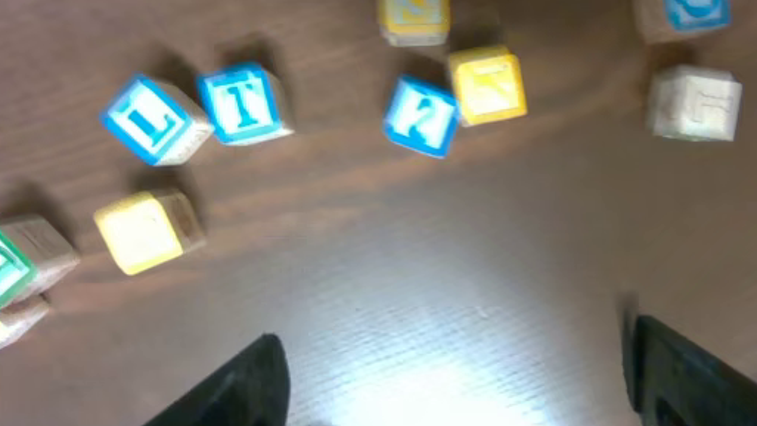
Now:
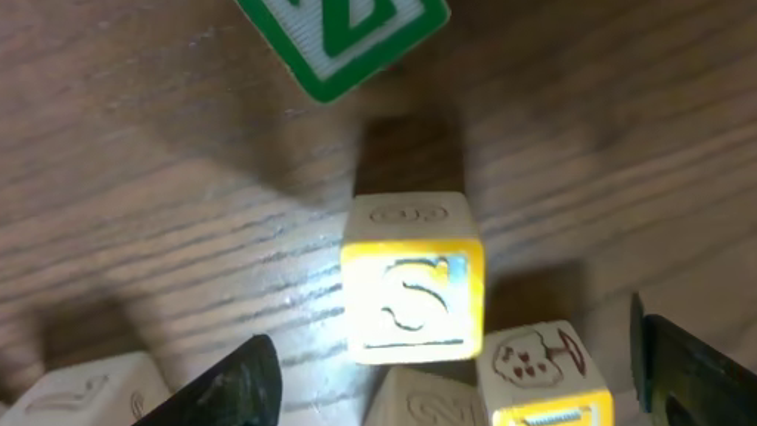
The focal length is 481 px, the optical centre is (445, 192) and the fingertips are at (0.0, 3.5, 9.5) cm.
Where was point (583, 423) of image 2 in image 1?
[505, 75]
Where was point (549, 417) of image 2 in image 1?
[486, 71]
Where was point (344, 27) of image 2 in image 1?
out of view
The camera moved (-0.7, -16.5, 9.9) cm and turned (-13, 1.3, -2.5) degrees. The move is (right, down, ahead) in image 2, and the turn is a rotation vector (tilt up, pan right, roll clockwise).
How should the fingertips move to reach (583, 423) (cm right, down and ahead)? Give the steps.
Match in image 1: (505, 75)
Lens distortion: small
Corrected for the turn = (505, 75) rotated by (13, -1.3, 2.5) degrees = (507, -46)
Disparity in y = -46 - 423 = -469 px
Pixels from centre = -46 - 192 = -238 px
Depth = (focal length * move down - pixels from centre * move ahead) / disparity = (481 * (-16.5) - (-238) * 9.9) / (-469) = (-7936.5 - (-2356.2)) / (-469) = -5580.3 / (-469) = 11.9 cm
Right of the camera = (x - centre x) * depth / focal length = (583 - 445) * 11.9 / 481 = 3.4 cm
Down from the camera = (y - centre y) * depth / focal length = (423 - 192) * 11.9 / 481 = 5.7 cm
Offset = (right, down, depth) - fingertips = (3.4, 5.7, 11.9) - (0.0, 3.5, 9.5) = (3.4, 2.2, 2.4) cm
Is that point where the fingertips would close? no
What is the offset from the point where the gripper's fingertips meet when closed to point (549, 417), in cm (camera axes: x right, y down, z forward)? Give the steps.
Match in image 1: (486, 71)
Lens distortion: small
Corrected for the turn = (486, 71) rotated by (13, -1.3, 2.5) degrees = (486, -52)
Disparity in y = -52 - 417 = -469 px
Pixels from centre = -52 - 192 = -244 px
Depth = (focal length * move down - pixels from centre * move ahead) / disparity = (481 * (-16.5) - (-244) * 9.9) / (-469) = (-7936.5 - (-2415.6)) / (-469) = -5520.9 / (-469) = 11.8 cm
Right of the camera = (x - centre x) * depth / focal length = (549 - 445) * 11.8 / 481 = 2.6 cm
Down from the camera = (y - centre y) * depth / focal length = (417 - 192) * 11.8 / 481 = 5.5 cm
Offset = (right, down, depth) - fingertips = (2.6, 5.5, 11.8) - (0.0, 3.5, 9.5) = (2.6, 2.0, 2.3) cm
Is that point where the fingertips would close? no
